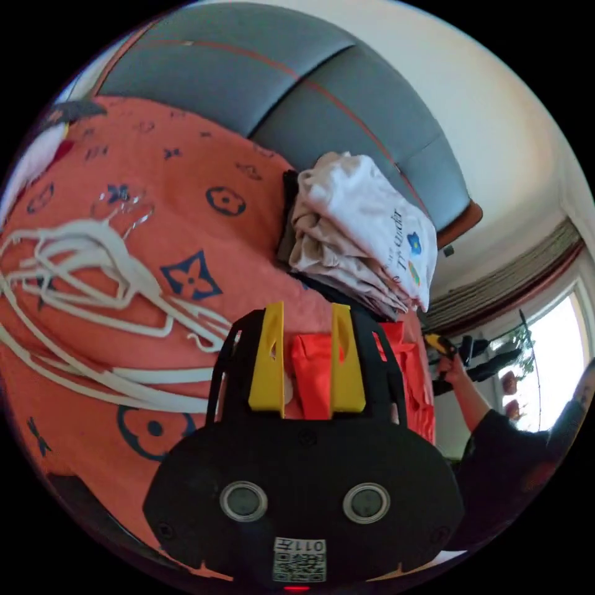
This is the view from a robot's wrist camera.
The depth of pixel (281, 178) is fifteen inches.
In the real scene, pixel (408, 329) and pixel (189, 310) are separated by twenty-seven inches, point to point.
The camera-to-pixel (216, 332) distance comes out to six inches.
